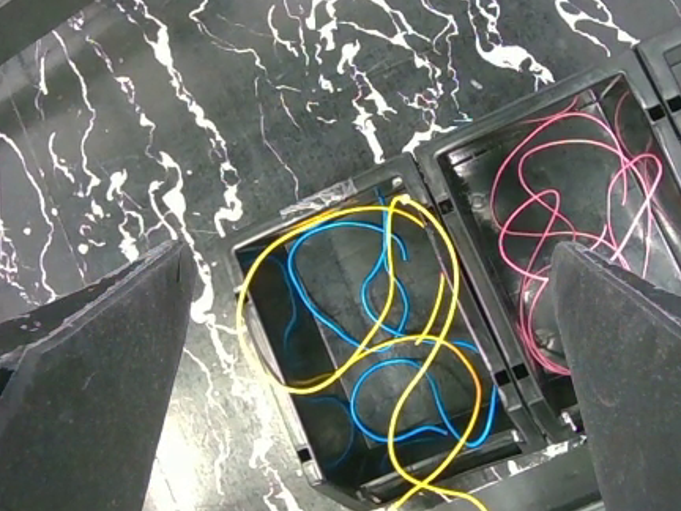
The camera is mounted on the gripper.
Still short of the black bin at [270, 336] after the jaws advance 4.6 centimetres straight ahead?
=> Yes
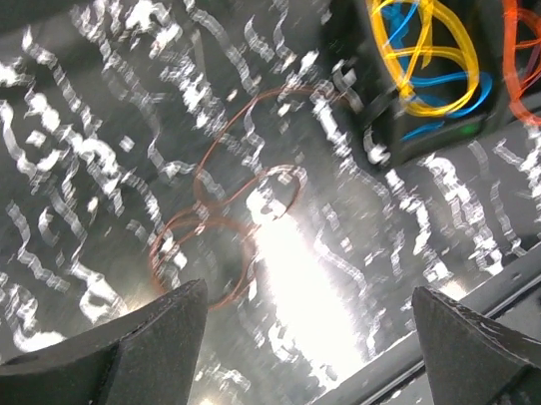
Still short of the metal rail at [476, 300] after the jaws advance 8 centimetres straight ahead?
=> Yes
